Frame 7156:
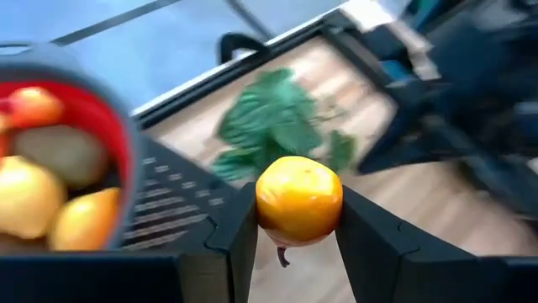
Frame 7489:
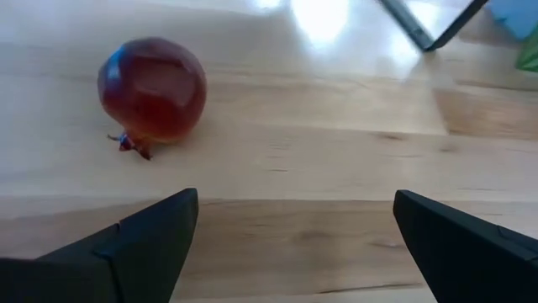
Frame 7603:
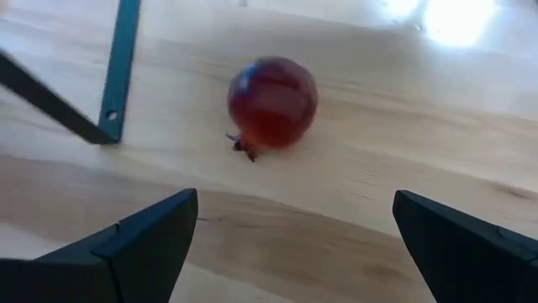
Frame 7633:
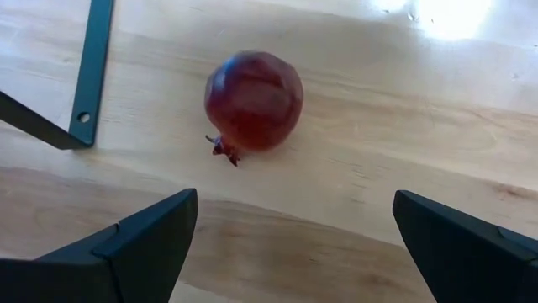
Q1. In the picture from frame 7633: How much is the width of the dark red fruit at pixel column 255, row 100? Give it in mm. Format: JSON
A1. {"value_mm": 45}

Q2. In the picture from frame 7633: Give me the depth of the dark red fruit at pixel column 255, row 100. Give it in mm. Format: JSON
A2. {"value_mm": 119}

